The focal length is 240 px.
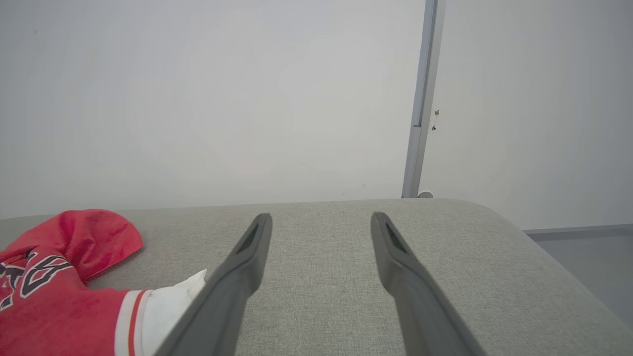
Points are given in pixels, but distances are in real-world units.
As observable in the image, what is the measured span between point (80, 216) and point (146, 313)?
0.639ft

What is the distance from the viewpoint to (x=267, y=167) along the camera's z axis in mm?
604

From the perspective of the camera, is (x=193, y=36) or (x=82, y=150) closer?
(x=193, y=36)

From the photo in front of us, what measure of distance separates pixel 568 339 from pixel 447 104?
0.550 meters

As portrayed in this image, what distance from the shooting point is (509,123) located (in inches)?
25.12

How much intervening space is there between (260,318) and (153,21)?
1.910 feet

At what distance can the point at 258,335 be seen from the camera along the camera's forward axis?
0.224 meters

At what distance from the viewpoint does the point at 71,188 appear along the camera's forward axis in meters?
0.606

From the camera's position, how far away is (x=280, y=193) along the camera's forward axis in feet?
2.087

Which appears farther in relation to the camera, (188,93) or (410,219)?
(188,93)

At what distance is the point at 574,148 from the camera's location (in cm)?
67.4

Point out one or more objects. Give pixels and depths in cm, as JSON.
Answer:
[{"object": "thin grey upright post", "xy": [420, 99], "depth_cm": 59.5}]

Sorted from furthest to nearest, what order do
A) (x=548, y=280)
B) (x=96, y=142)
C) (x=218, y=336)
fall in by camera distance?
(x=96, y=142)
(x=548, y=280)
(x=218, y=336)

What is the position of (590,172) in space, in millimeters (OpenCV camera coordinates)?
(837, -74, 710)

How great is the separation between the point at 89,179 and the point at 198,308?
0.765 m

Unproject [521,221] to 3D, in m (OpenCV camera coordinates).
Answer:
(0.663, 0.080, 0.776)

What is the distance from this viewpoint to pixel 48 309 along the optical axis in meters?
0.187

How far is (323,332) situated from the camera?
226 mm
